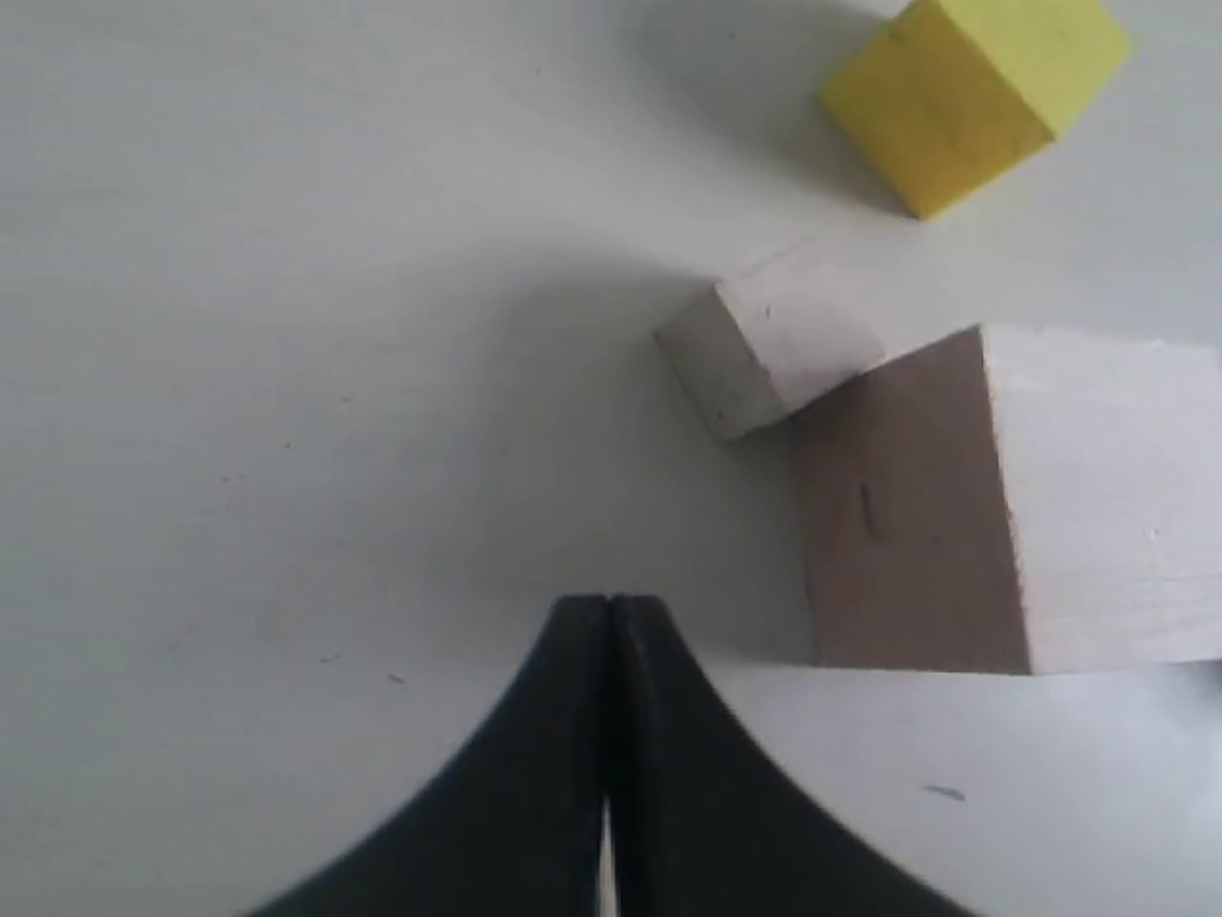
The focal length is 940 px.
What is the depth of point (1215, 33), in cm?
41.9
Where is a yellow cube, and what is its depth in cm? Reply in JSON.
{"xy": [969, 85], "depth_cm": 28.2}
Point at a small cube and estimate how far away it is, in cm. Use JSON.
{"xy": [760, 344], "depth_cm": 24.6}
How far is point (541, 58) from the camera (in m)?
0.29
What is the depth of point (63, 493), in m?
0.21
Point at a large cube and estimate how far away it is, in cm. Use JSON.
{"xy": [1012, 486], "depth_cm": 20.9}
